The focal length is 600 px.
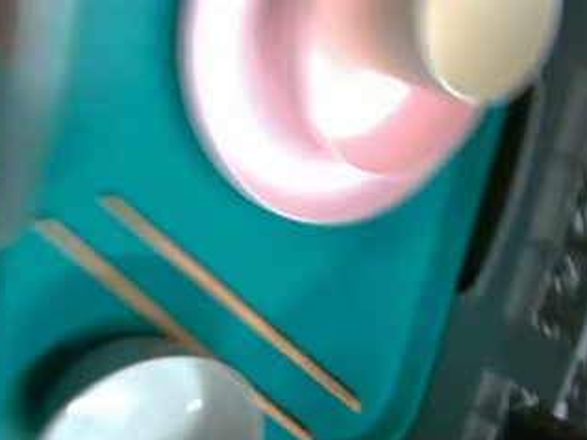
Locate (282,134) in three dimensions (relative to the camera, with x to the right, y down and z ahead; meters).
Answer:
(-0.007, -0.044, 0.311)

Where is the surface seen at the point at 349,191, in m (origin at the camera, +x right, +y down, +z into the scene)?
(0.030, -0.016, 0.344)

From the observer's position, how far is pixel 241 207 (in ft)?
1.072

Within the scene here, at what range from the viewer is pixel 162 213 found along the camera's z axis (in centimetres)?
30.1

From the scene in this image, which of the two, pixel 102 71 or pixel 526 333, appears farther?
pixel 526 333

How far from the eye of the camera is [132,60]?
0.270 meters

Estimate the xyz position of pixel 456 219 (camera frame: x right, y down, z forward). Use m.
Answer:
(0.105, -0.001, 0.411)

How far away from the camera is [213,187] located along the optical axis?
313 millimetres

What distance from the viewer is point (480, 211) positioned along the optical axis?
408 millimetres

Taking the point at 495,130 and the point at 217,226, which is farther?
the point at 495,130

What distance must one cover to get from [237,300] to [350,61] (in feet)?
0.468

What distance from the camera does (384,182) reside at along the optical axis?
35.6 cm

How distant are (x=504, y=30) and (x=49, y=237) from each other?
8.61 inches

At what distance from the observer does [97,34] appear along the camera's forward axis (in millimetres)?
258

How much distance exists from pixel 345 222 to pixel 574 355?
0.152 meters

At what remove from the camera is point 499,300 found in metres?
0.399

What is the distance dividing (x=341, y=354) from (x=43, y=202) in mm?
222

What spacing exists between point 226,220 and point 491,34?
15.5 cm

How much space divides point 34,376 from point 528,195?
11.94 inches

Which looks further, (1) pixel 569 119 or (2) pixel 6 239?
(1) pixel 569 119

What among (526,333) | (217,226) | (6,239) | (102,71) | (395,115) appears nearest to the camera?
(6,239)

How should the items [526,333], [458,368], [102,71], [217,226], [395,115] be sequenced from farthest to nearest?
[458,368], [526,333], [395,115], [217,226], [102,71]

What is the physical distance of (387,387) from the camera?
43.9 centimetres
